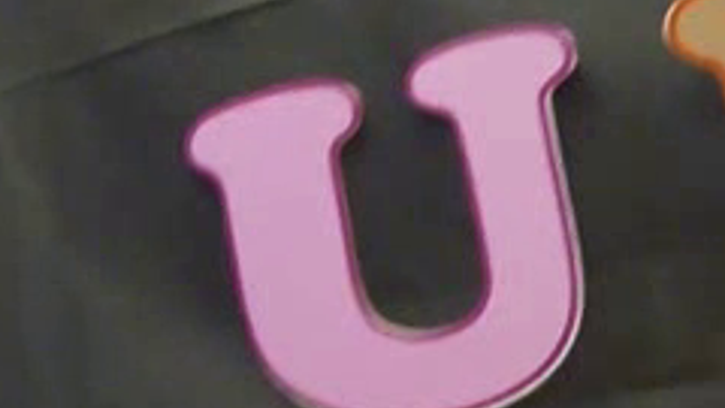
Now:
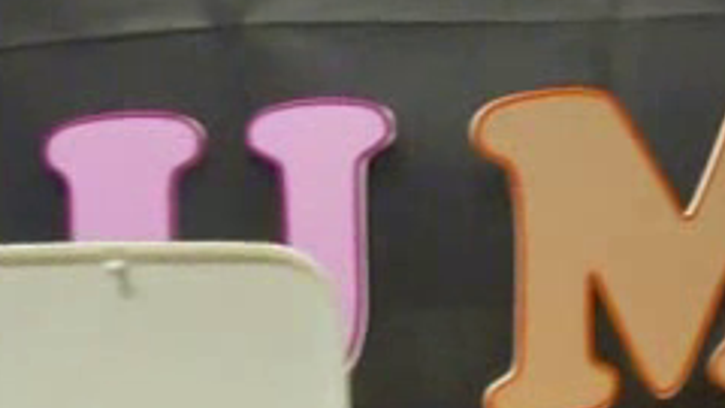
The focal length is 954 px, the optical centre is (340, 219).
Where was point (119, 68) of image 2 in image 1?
[255, 43]
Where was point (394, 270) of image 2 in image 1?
[605, 214]
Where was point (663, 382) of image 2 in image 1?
out of view
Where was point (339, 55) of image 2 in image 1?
out of view
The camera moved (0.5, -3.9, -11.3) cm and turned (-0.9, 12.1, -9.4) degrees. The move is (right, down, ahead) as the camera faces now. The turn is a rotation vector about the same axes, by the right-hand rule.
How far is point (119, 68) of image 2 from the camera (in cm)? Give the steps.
In image 1: (255, 43)
Lens distortion: too large to triangulate
Depth by eye ≈ 83.6 cm
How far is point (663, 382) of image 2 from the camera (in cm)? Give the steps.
In image 1: out of view, so can't triangulate
Depth by eye ≈ 73.7 cm
